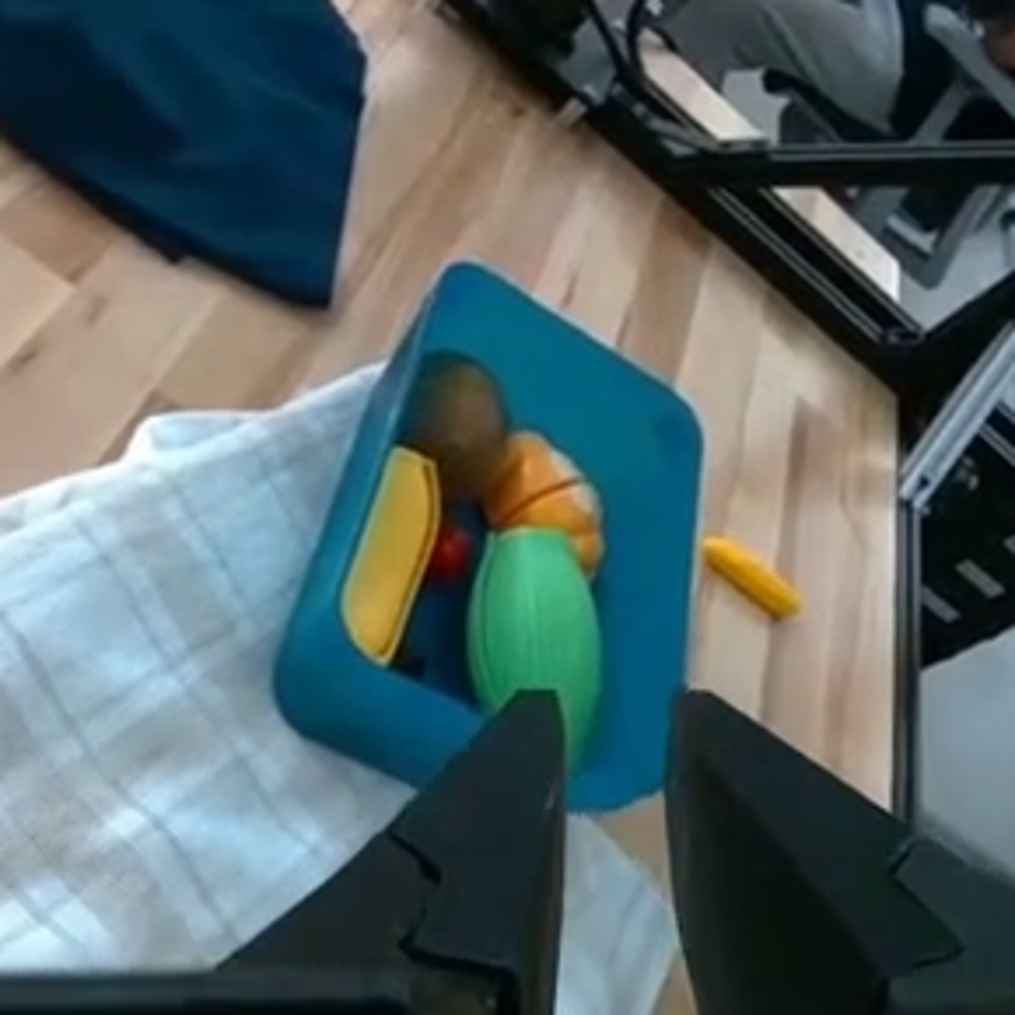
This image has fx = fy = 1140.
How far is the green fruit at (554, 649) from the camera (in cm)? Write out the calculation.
Physical size: about 4.6 cm
Opposite edges: (470, 649), (600, 649)
Size in pixels = 600 - 470 = 130 px
Distance = focal length * physical size / size in pixels = 1140 * 4.6 / 130 = 40.3 cm
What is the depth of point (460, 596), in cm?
43.4
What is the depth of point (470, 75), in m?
0.67
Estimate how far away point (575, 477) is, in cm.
46.0
